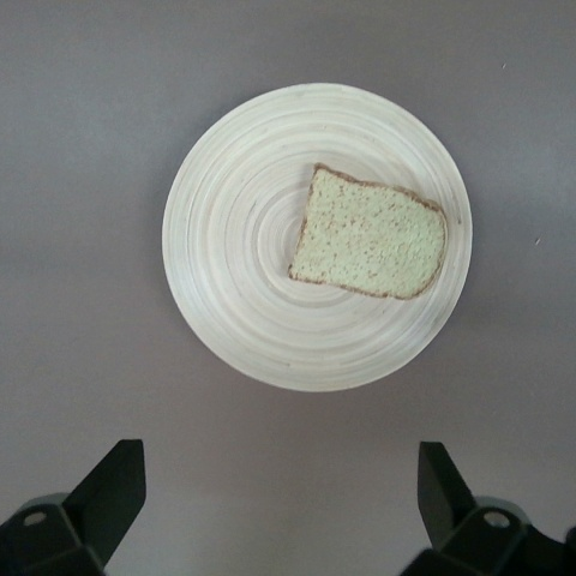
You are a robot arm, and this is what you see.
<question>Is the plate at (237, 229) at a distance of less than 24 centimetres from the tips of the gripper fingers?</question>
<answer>Nope</answer>
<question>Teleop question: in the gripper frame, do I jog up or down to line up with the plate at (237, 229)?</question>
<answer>Up</answer>
